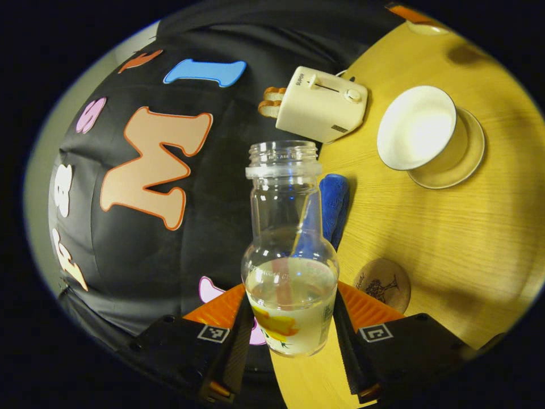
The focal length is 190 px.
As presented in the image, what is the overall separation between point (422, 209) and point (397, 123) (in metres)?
0.10

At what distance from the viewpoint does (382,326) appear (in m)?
0.06

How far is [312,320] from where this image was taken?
87 mm

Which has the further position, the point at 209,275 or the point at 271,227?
the point at 209,275

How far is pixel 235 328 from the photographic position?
0.07m

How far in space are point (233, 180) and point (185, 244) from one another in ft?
0.91

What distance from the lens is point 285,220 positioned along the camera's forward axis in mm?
87

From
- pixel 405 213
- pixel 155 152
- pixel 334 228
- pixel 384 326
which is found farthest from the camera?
pixel 155 152

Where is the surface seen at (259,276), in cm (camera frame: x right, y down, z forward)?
(-0.8, 4.4, 9.1)

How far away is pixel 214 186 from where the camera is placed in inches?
20.51

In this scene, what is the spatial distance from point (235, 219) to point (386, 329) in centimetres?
51.6

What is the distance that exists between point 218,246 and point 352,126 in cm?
51.9

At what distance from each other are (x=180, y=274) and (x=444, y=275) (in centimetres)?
67.6

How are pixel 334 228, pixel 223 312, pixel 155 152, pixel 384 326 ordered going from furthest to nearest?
1. pixel 155 152
2. pixel 334 228
3. pixel 223 312
4. pixel 384 326

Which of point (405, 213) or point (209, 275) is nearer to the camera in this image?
point (405, 213)

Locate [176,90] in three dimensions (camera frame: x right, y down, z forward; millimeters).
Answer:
(-360, -453, 452)

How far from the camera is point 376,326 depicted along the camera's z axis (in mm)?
58

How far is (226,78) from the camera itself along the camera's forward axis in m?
0.46

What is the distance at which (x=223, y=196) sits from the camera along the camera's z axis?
529 mm

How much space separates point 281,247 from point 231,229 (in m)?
0.48

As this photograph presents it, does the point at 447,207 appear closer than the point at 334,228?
Yes

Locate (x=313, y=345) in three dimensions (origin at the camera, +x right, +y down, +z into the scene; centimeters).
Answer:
(2.6, 12.4, 9.8)

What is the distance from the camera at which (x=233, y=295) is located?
0.367 ft
